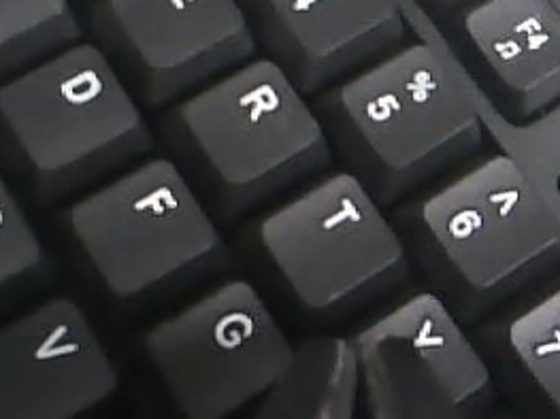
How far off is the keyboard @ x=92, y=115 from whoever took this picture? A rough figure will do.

0.14m

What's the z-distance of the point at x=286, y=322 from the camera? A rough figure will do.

0.13m

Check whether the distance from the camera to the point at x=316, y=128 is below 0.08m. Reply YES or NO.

NO

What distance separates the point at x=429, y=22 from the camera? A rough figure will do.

0.15m

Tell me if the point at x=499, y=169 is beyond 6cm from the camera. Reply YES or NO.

YES

